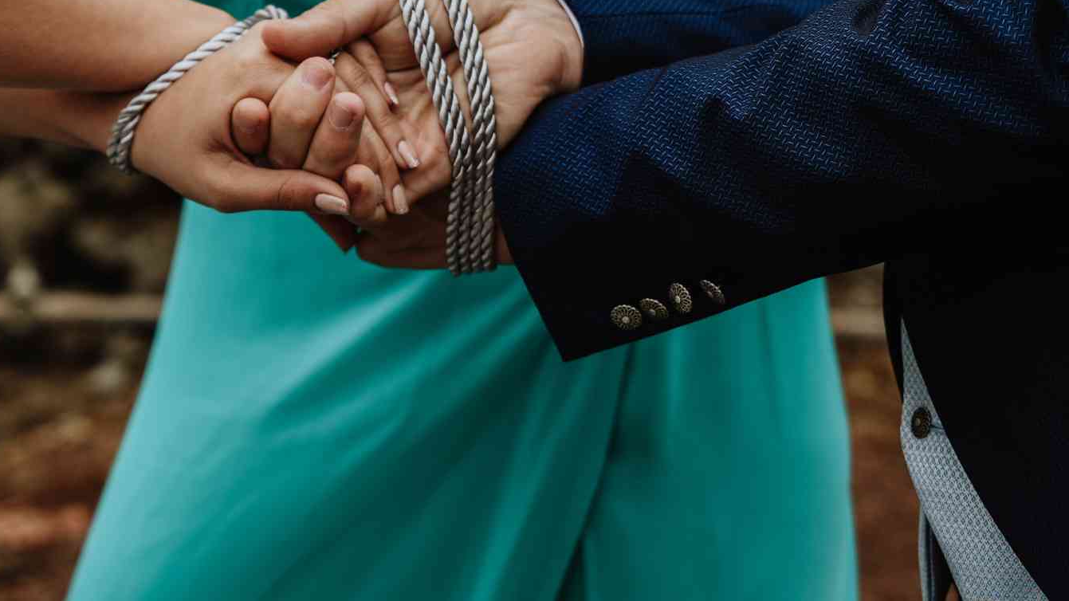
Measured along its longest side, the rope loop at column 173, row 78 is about ten centimetres.
